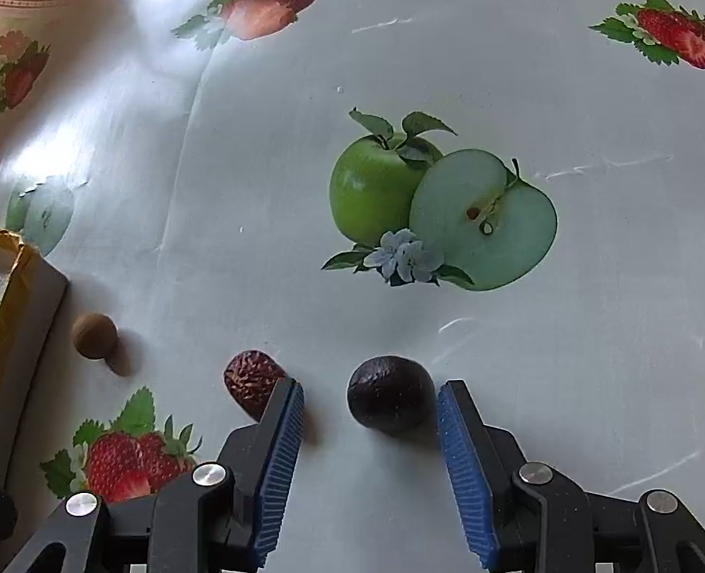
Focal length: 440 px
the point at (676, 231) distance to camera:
0.139 metres
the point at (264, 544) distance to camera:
0.071 metres
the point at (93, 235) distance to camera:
0.211 metres
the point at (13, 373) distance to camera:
0.172 metres
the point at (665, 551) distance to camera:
0.050 metres
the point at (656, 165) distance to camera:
0.152 metres
